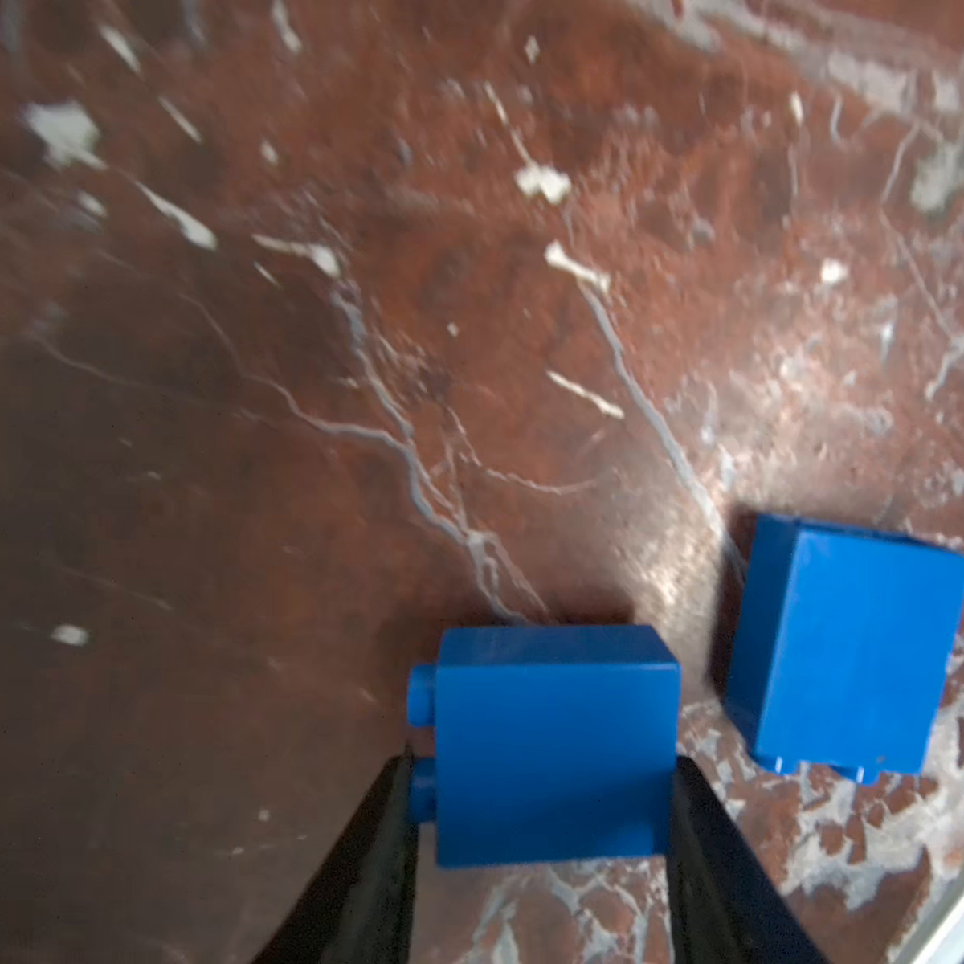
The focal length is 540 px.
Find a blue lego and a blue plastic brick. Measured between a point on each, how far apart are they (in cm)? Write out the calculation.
Blue lego: pixel (550, 708), depth ≈ 8.4 cm
Blue plastic brick: pixel (855, 597), depth ≈ 9.2 cm
Offset in the image plane ≈ 5.4 cm
Depth offset = 9.2 − 8.4 = 0.8 cm
Distance = √(offset in the image plane² + depth offset²) = √(5.4² + 0.8²) = 5.5 cm
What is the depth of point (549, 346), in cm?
10.0
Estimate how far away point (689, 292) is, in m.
0.100
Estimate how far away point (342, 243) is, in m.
0.096
